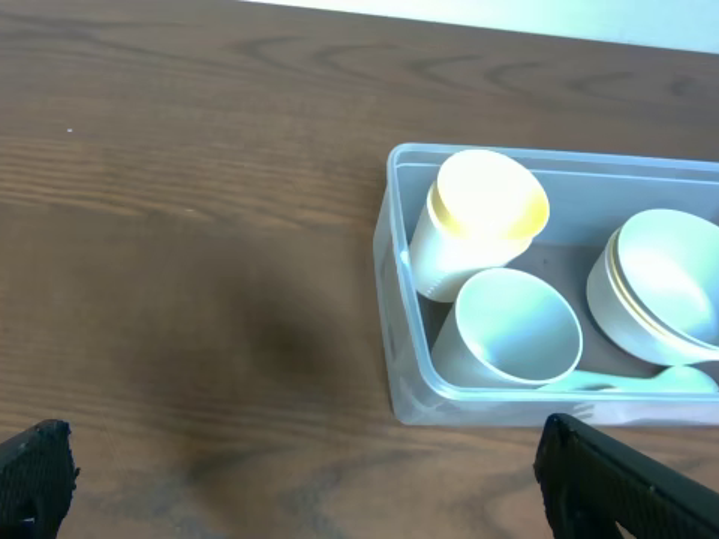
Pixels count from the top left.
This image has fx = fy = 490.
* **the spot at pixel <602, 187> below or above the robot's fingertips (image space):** above
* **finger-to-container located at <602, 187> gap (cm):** 38.4
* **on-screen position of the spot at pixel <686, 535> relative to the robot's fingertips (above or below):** below
